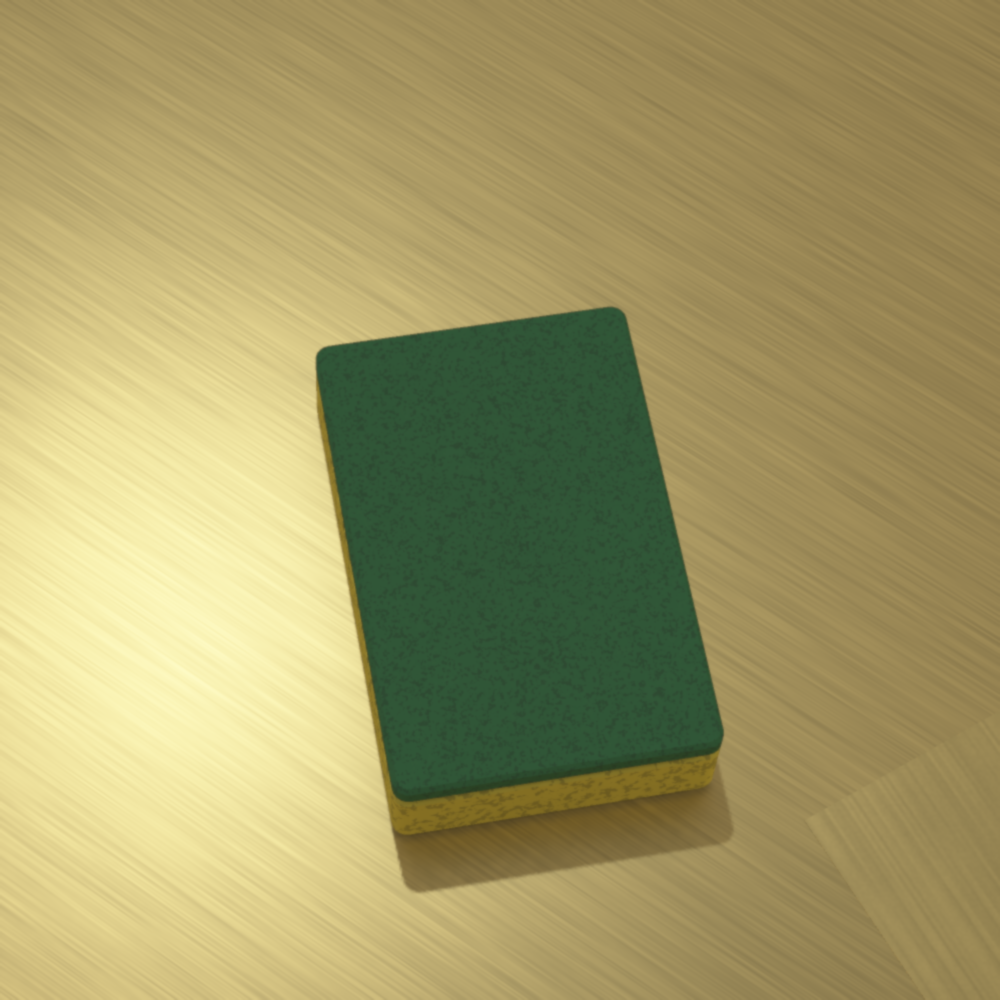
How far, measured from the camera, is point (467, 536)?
68.2 cm

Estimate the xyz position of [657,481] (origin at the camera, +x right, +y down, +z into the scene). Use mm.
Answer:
(36, -4, 690)

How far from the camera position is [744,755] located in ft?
2.261

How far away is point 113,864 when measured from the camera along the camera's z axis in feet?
2.202

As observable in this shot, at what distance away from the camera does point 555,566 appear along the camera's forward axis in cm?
68.0

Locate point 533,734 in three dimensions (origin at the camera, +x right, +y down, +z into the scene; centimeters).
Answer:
(0.7, 5.1, 66.1)

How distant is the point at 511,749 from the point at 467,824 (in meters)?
0.027

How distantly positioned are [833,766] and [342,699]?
113 mm

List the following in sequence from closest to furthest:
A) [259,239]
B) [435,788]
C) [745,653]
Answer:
[435,788] < [745,653] < [259,239]

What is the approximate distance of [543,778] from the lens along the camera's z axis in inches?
25.98

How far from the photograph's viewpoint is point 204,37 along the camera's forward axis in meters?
0.774

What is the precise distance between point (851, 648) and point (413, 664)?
0.107m

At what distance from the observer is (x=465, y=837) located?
0.677 meters

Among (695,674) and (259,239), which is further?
(259,239)

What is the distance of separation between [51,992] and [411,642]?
109 millimetres

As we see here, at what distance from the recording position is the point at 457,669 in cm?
66.7

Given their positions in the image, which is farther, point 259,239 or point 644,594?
point 259,239
